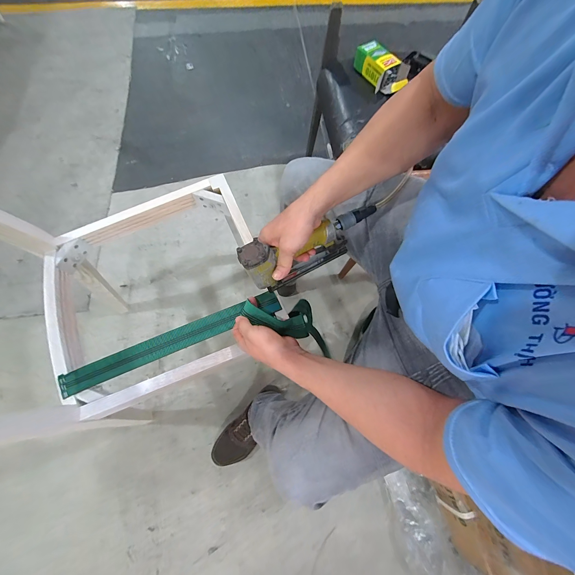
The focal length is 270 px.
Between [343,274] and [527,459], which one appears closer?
[527,459]

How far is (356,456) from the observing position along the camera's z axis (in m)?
0.38

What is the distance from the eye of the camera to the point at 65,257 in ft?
2.04

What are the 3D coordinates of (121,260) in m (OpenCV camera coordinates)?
(-0.674, -0.109, 1.083)

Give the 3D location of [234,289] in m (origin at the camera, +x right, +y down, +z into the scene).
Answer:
(-0.203, 0.008, 1.024)

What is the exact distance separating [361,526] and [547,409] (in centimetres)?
86.6

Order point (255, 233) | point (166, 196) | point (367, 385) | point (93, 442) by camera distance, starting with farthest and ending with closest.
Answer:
point (255, 233) → point (93, 442) → point (166, 196) → point (367, 385)

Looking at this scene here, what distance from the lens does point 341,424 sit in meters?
0.40

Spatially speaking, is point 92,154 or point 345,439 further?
point 92,154

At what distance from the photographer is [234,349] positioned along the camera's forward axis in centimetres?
52.5

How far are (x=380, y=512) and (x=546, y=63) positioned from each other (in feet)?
3.29

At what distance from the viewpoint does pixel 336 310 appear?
101.2 cm

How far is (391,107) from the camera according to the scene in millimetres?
364

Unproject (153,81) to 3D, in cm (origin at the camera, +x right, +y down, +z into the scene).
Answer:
(-75.3, -116.1, 150.5)

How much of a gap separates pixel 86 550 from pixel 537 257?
3.852 feet

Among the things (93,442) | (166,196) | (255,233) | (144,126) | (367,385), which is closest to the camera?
(367,385)

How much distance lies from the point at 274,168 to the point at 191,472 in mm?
1220

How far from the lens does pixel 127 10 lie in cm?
173.2

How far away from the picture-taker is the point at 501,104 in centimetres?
20.9

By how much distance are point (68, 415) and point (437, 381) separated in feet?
2.01

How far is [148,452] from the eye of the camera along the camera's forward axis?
0.83m

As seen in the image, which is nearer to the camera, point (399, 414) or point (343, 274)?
point (399, 414)

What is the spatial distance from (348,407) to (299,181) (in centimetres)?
43.0
